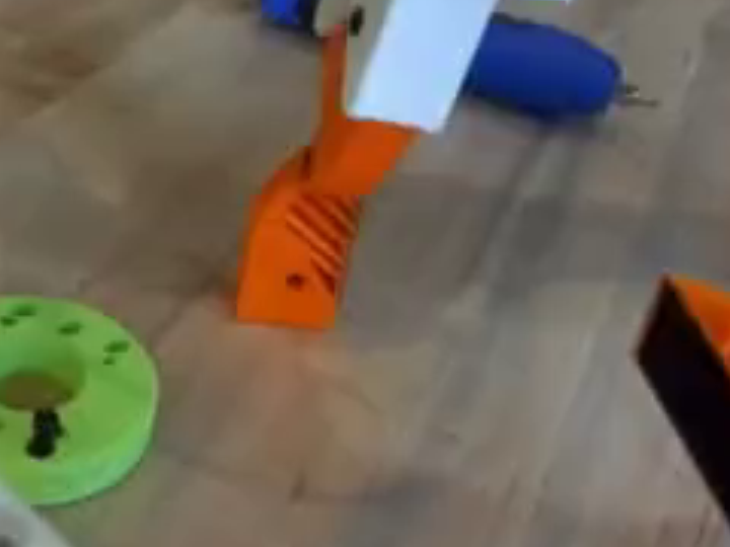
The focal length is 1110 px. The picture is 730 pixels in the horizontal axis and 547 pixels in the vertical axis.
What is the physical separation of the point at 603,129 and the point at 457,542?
0.33 meters

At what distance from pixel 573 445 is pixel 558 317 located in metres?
0.08

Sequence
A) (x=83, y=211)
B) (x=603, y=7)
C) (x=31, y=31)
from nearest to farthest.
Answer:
(x=83, y=211), (x=31, y=31), (x=603, y=7)

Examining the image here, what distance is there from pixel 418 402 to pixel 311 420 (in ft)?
0.15

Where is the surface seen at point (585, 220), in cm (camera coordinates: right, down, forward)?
(10.2, -2.6, 56.2)

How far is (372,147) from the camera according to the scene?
38.0 cm

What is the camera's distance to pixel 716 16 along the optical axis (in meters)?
0.81

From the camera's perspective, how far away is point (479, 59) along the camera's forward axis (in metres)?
0.62

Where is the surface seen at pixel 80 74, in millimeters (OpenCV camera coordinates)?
(-150, -107, 573)

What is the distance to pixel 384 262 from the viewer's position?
1.625ft

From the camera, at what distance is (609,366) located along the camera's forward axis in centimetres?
47.3

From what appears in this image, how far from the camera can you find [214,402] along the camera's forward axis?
1.318 ft

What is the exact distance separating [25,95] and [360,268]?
0.652 ft

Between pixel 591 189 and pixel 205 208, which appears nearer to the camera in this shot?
pixel 205 208

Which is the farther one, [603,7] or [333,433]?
[603,7]

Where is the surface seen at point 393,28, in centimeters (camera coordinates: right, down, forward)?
(0.8, -7.4, 34.2)

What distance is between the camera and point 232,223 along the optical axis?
0.49 meters

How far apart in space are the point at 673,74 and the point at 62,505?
0.51 meters

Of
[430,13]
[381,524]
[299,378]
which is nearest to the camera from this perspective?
[430,13]

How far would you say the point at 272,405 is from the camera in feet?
1.34

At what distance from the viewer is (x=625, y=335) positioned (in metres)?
0.49

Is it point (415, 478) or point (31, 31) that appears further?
point (31, 31)

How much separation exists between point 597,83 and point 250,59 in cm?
18.5
